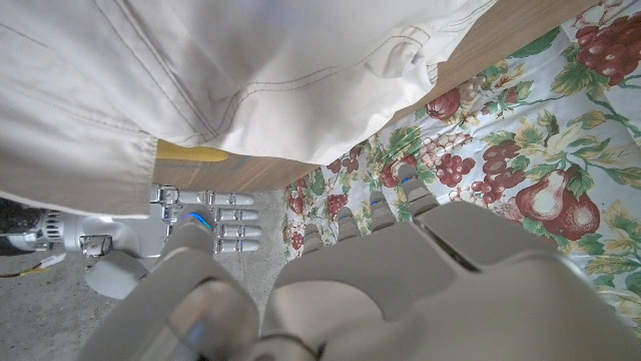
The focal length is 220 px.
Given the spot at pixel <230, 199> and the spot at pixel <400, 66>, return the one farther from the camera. the spot at pixel <230, 199>
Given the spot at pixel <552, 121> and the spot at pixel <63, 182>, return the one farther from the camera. the spot at pixel <552, 121>
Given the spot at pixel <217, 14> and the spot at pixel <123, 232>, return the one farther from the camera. the spot at pixel <123, 232>
